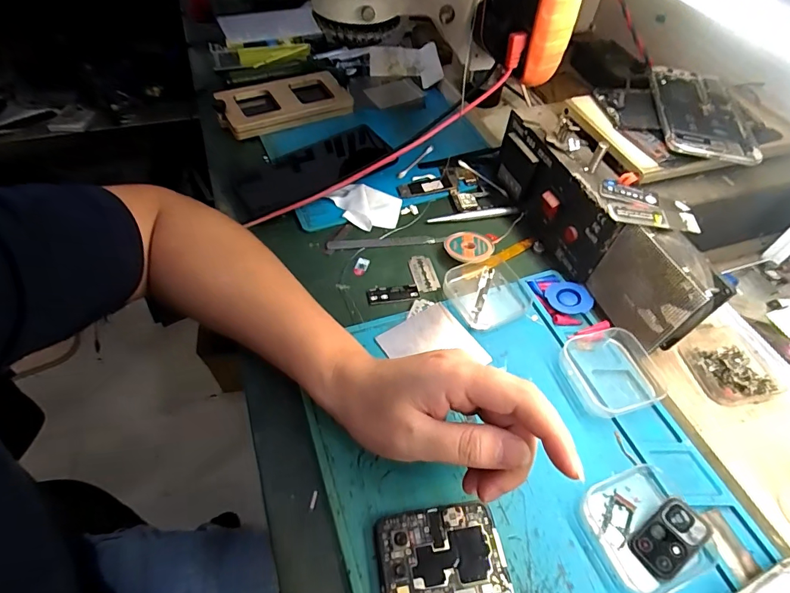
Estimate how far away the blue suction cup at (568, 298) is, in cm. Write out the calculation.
Edges: (543, 295), (594, 300)
Real size ≈ 4.4 cm
Apparent size = sqrt((594 - 543)^2 + (300 - 295)^2) = 51 px
Focal length ≈ 430 px
Distance from the camera = focal length * real size / apparent size = 430 * 4.4 / 51 = 37.1 cm
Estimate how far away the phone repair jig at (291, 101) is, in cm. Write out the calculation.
Edges: (220, 118), (350, 93)
Real size ≈ 16.6 cm
Apparent size = sqrt((350 - 220)^2 + (118 - 93)^2) = 132 px
Distance from the camera = focal length * real size / apparent size = 430 * 16.6 / 132 = 54.1 cm
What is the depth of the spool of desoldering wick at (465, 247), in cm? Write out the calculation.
Edges: (443, 246), (494, 246)
Real size ≈ 4.8 cm
Apparent size = 494 - 443 = 51 px
Distance from the camera = focal length * real size / apparent size = 430 * 4.8 / 51 = 40.5 cm
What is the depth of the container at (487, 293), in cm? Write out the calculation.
Edges: (445, 297), (528, 297)
Real size ≈ 7.2 cm
Apparent size = 528 - 445 = 83 px
Distance from the camera = focal length * real size / apparent size = 430 * 7.2 / 83 = 37.3 cm
